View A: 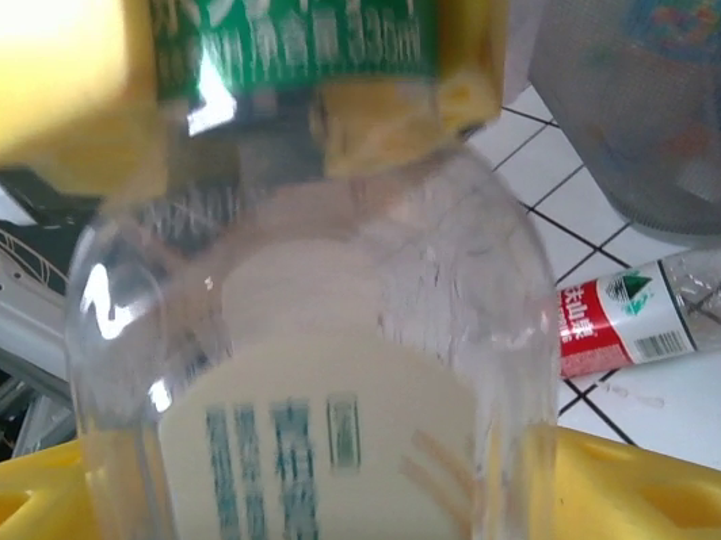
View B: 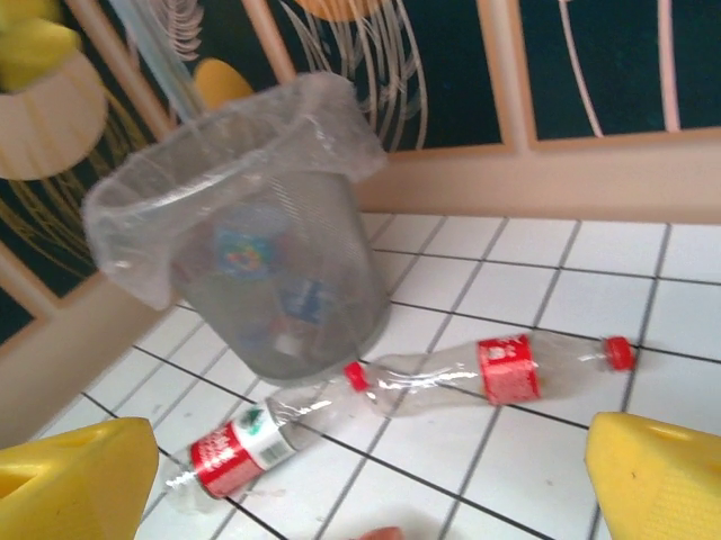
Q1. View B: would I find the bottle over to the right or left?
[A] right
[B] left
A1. [A] right

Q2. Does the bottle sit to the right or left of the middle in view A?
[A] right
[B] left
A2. [A] right

